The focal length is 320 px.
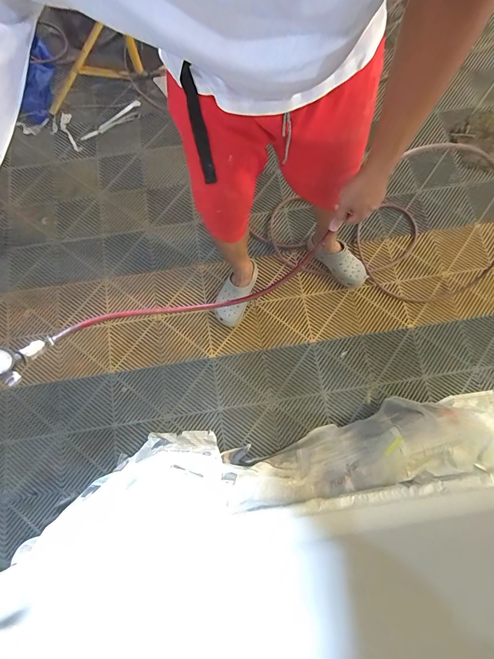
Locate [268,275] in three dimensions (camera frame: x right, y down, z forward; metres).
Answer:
(0.090, -0.223, 1.318)

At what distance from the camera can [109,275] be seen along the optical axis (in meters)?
1.319

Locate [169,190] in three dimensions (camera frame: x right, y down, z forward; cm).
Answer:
(-34.1, -61.2, 139.8)

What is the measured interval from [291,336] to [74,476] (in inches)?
37.25

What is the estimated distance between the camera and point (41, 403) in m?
1.202

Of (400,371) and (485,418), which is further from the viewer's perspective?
(400,371)

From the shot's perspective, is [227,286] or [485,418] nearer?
[485,418]

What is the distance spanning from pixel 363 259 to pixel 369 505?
92.9 cm

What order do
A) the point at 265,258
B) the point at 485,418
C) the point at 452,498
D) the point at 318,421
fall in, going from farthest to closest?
the point at 265,258 > the point at 318,421 > the point at 485,418 > the point at 452,498

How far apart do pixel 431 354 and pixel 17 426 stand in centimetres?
159.3

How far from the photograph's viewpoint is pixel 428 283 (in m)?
1.304

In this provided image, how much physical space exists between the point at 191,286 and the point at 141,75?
1056 millimetres

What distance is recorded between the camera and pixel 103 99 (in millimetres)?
1483

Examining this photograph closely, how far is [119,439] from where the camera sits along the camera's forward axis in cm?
117.3

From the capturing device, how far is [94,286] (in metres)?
1.303

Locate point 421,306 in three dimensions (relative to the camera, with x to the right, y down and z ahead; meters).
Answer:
(0.703, -0.094, 1.281)

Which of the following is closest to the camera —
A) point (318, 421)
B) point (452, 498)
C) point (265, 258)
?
point (452, 498)

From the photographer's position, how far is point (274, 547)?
0.687 meters

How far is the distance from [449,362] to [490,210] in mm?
691

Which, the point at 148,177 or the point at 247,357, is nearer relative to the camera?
the point at 247,357

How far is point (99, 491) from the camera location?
85.1 cm

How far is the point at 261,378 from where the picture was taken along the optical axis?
122.8 centimetres

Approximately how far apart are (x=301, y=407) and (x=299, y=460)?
7.57 inches
